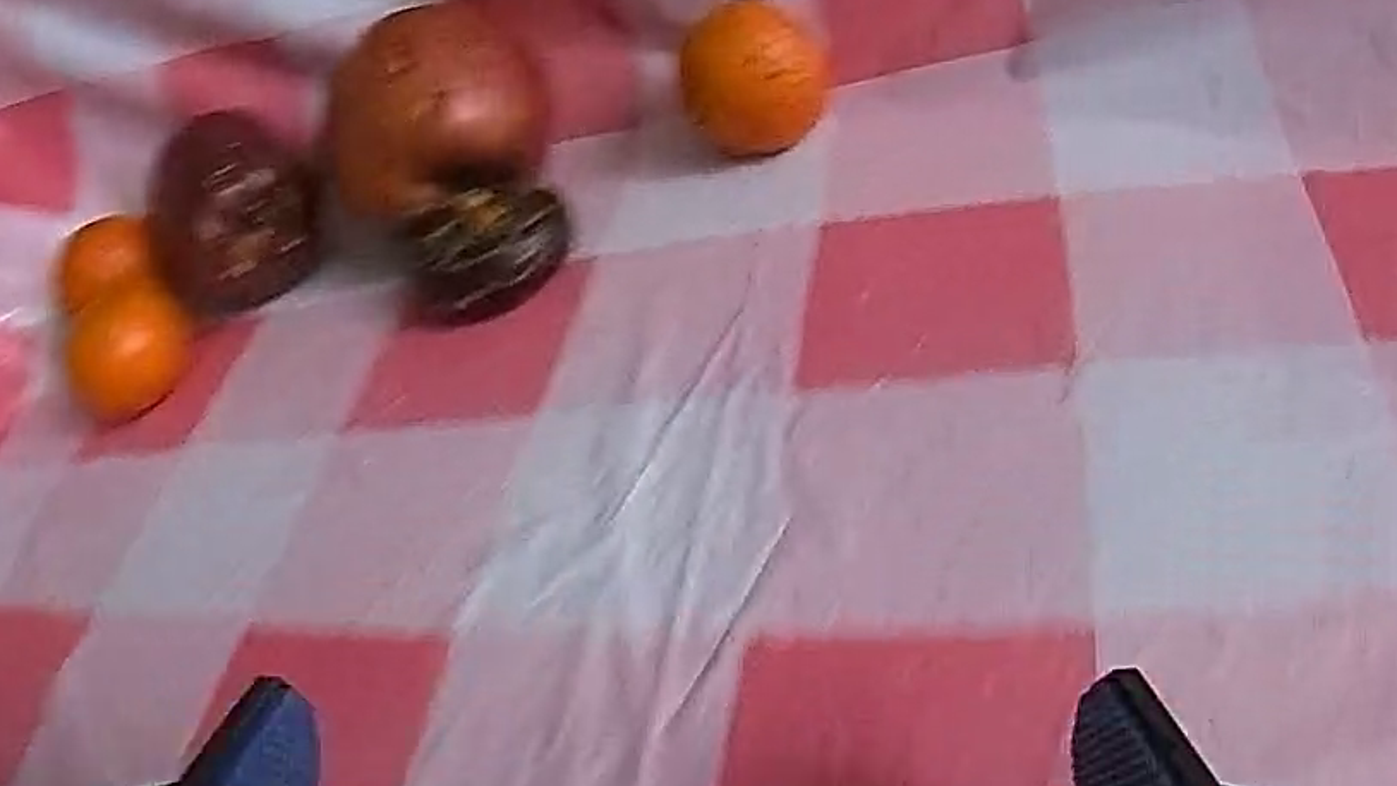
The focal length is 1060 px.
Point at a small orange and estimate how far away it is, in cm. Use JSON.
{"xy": [755, 72], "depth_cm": 25.5}
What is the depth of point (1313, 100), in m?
0.21
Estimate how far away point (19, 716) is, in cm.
21.4
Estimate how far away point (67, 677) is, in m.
0.22
